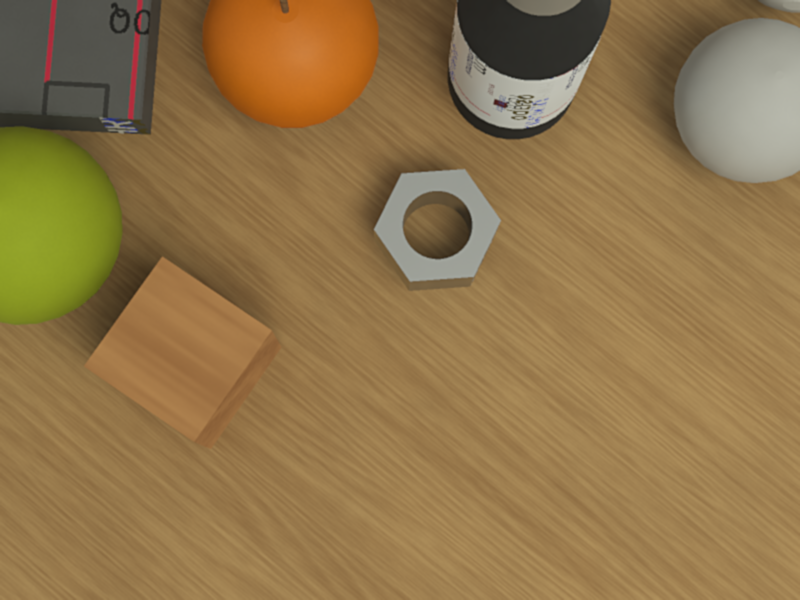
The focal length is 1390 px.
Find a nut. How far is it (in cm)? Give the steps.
Location: (452, 196)
Opposite edges: (407, 287), (465, 170)
Size in the image = √((465 − 407)² + (287 − 170)²) = 131 px
True size ≈ 4.6 cm
Distance from the camera = focal length × true size ÷ size in the image = 1390 × 4.6 ÷ 131 = 48.8 cm
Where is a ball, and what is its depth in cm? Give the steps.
Location: (743, 101)
Opposite edges: (737, 22), (737, 180)
Size in the image = 180 − 22 = 158 px
True size ≈ 5.3 cm
Distance from the camera = focal length × true size ÷ size in the image = 1390 × 5.3 ÷ 158 = 46.6 cm
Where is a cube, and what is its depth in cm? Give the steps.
Location: (184, 353)
Opposite edges: (147, 408), (222, 298)
Size in the image = √((222 − 147)² + (408 − 298)²) = 133 px
True size ≈ 4.3 cm
Distance from the camera = focal length × true size ÷ size in the image = 1390 × 4.3 ÷ 133 = 44.9 cm
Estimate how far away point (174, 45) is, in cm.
51.4
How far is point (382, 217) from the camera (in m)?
0.484
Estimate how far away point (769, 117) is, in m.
0.457
